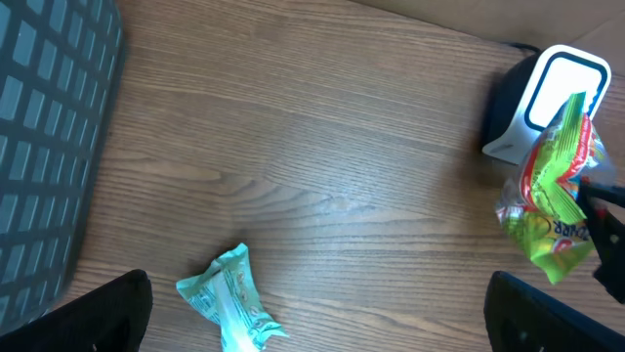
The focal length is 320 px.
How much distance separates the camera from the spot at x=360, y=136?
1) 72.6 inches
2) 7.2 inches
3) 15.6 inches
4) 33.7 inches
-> 3
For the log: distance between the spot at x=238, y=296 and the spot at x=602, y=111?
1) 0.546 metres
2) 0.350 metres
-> 1
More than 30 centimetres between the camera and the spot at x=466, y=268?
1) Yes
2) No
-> 1
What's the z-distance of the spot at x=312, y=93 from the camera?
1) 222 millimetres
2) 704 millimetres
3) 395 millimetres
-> 3
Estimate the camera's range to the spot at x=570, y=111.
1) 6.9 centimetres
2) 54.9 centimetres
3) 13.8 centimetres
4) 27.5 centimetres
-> 4
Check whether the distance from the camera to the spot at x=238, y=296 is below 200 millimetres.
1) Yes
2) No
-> 2
